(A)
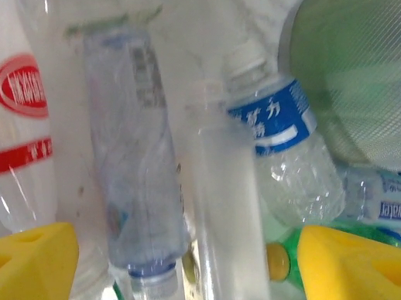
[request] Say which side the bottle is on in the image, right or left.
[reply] Right.
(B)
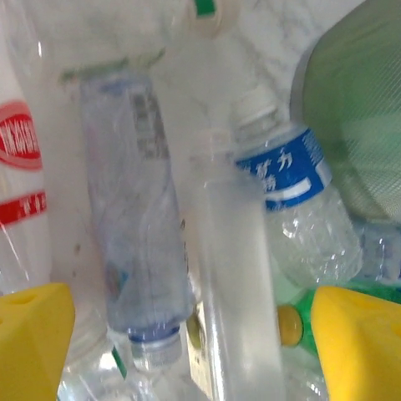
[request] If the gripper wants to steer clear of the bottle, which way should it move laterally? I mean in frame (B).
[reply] Left.
